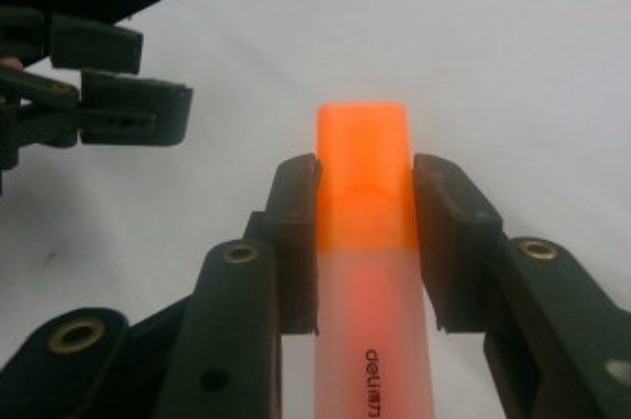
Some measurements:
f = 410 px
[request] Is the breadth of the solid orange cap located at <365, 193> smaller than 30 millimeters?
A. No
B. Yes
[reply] B. Yes
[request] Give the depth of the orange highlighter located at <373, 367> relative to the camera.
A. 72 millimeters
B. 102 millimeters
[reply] A. 72 millimeters
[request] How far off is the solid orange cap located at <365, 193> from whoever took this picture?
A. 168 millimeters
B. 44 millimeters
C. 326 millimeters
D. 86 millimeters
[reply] D. 86 millimeters
